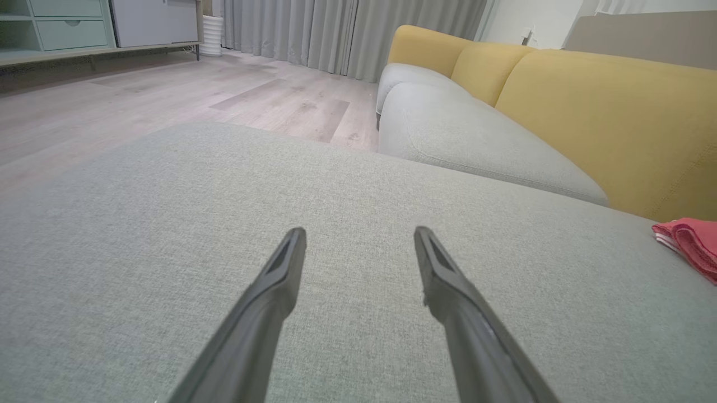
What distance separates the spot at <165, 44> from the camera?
203.6 cm
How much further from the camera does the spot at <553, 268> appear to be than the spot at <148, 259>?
7.1 cm
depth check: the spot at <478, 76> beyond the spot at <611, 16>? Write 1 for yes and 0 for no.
1
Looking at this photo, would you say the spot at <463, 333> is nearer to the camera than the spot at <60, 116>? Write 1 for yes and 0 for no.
1
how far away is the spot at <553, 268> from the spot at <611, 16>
170.1 cm
